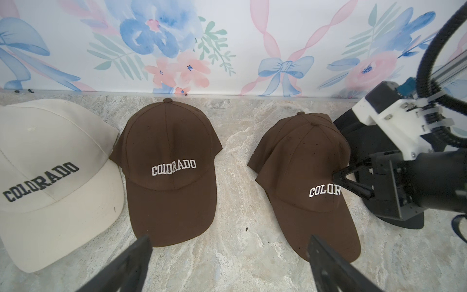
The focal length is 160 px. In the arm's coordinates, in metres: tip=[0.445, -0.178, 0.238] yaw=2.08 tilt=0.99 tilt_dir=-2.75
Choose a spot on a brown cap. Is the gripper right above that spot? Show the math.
Brown cap: pixel (300, 156)
Where the gripper would land: (208, 243)
Error right in the picture ≈ 0.149 m
Error up in the picture ≈ 0.123 m
Picture right, in the arm's axes = (cos(yaw), sin(yaw)) = (cos(2.08), sin(2.08)) = (-0.487, 0.873)
Picture up, in the arm's axes = (-sin(yaw), cos(yaw)) = (-0.873, -0.487)
Move = error right * picture right + error up * picture up = 0.149 * (-0.487, 0.873) + 0.123 * (-0.873, -0.487) = (-0.180, 0.070) m
New position = tip + move = (0.445, -0.178) + (-0.180, 0.070) = (0.265, -0.108) m
Length of the move = sqrt((-0.180)^2 + 0.070^2) = 0.193 m
Lined up (within 0.02 m)? 0.193 >= 0.02, so no
